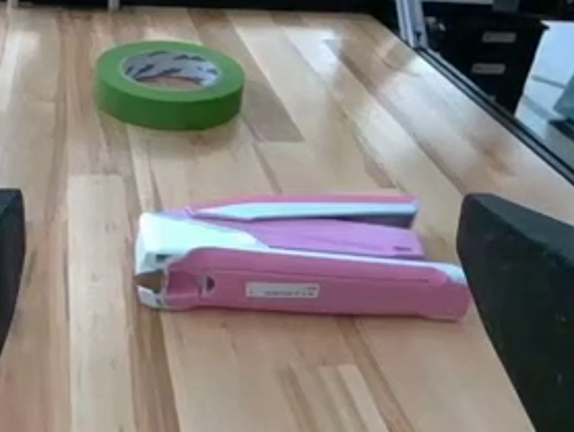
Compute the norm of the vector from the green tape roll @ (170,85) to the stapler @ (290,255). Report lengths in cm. Estimated: 24.5 cm.
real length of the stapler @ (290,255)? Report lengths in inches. Probably 6.0 in.
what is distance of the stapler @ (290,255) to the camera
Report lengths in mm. Depth: 332 mm.
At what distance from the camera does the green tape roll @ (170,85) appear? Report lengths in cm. The green tape roll @ (170,85) sits about 54.8 cm away.
